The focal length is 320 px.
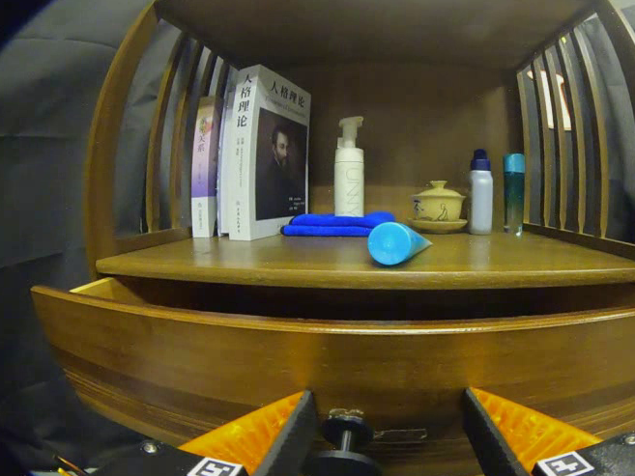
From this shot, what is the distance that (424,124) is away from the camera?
20.53 inches

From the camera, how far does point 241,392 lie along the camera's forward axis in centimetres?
15.0

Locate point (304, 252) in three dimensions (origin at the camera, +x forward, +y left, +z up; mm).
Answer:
(295, 12, -15)

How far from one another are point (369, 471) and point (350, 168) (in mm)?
427

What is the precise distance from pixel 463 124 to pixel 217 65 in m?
0.463

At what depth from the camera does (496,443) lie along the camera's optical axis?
0.075 m

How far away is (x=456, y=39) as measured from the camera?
0.381 metres

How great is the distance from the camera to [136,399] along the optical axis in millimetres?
174

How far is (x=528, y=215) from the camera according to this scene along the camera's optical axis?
1.477 feet

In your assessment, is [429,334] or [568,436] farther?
[429,334]

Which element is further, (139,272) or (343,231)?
(343,231)

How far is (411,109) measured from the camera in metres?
0.524

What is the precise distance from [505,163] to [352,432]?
46.8cm

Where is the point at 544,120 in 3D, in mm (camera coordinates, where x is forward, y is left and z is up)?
(371, -340, 227)

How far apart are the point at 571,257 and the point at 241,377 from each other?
0.950 ft

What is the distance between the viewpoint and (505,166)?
0.417m

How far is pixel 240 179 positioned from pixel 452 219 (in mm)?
293

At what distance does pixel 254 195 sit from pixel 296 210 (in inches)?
4.50

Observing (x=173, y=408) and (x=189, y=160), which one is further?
(x=189, y=160)

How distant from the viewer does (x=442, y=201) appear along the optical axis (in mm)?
411

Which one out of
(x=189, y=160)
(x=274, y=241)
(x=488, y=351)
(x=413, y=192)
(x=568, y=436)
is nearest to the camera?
(x=568, y=436)

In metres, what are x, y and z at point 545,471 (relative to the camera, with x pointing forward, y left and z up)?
(0.044, -0.057, -0.073)

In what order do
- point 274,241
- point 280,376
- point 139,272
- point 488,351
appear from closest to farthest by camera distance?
point 488,351, point 280,376, point 139,272, point 274,241
